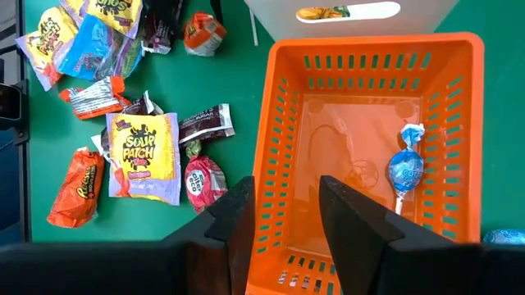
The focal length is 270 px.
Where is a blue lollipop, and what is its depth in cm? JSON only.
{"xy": [404, 167], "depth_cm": 16.9}
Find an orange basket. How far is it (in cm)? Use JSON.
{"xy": [271, 147], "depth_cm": 17.2}
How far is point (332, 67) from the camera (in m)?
0.177
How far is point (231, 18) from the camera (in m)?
0.251
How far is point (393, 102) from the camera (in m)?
0.193
